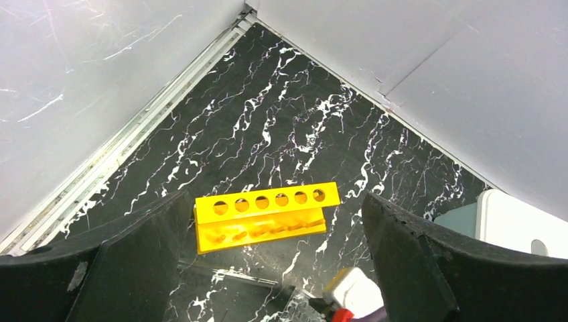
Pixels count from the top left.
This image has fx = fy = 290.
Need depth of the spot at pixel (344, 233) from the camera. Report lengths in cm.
approx. 56.2 centimeters
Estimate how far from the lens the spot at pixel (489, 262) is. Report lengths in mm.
approx. 62 millimeters
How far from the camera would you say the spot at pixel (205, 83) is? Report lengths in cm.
approx. 58.9 centimeters
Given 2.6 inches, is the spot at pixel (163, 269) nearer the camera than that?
no
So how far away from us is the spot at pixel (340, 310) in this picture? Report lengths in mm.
approx. 255 millimeters
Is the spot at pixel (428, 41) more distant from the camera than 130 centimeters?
no
